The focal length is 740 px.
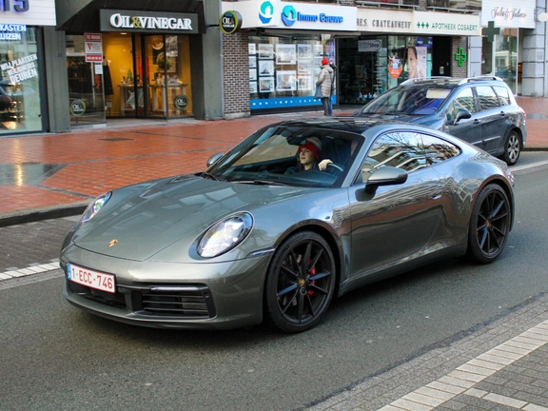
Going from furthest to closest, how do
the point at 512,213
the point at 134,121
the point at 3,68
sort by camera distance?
the point at 134,121 > the point at 3,68 > the point at 512,213

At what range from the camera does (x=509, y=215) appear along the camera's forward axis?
6898 mm

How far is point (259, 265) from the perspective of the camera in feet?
15.0

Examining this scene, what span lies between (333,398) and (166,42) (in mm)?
19546

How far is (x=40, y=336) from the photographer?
495cm

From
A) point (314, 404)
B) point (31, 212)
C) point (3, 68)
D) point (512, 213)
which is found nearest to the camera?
point (314, 404)

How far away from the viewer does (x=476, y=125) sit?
12.5 m

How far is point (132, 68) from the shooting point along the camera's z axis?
22.8m

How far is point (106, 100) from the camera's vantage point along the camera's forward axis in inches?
898

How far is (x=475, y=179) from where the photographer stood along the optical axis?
21.1 ft

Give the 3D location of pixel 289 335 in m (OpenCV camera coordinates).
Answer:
(0.10, 0.86, 4.89)

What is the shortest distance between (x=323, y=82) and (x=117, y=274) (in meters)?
17.1

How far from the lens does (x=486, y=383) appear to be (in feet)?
13.0

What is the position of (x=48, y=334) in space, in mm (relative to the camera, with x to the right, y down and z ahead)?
(-1513, 867, 4973)

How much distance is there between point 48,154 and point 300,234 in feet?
36.3

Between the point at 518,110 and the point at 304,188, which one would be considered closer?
the point at 304,188

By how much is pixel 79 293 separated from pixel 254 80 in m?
19.8

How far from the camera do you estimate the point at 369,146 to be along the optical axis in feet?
18.7

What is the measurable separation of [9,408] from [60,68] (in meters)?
16.0

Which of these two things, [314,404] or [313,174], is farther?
[313,174]

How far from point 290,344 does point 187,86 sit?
18799mm

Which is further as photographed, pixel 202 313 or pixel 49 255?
pixel 49 255

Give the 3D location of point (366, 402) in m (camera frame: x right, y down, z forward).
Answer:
(0.48, 1.03, 3.82)
